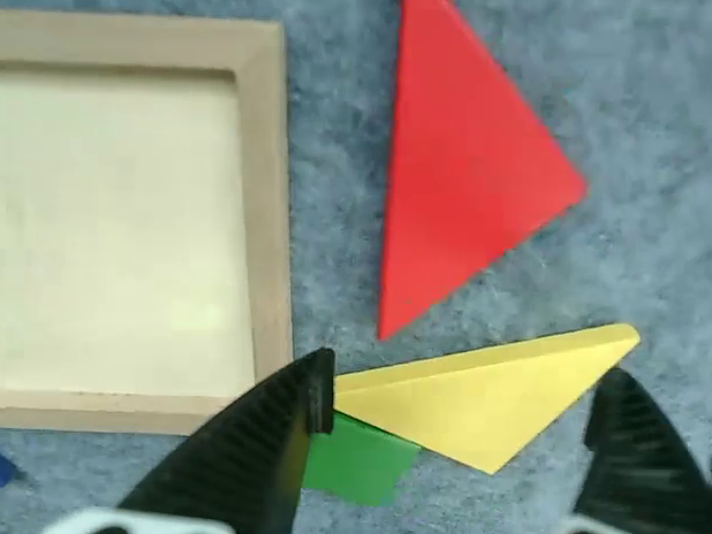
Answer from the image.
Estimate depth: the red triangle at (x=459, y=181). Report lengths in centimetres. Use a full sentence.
Measured from the camera, the red triangle at (x=459, y=181) is 13 cm away.

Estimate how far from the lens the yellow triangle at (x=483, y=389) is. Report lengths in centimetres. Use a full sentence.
Measured from the camera, the yellow triangle at (x=483, y=389) is 16 cm away.

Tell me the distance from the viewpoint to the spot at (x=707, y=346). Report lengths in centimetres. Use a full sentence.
Relative to the camera, the spot at (x=707, y=346) sits at a depth of 16 cm.

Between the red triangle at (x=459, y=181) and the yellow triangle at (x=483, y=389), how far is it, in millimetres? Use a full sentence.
The segment joining the yellow triangle at (x=483, y=389) and the red triangle at (x=459, y=181) has a length of 66 mm.

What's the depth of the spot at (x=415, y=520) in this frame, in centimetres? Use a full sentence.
In this image, the depth of the spot at (x=415, y=520) is roughly 20 cm.

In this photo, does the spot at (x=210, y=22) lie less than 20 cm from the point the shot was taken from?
yes

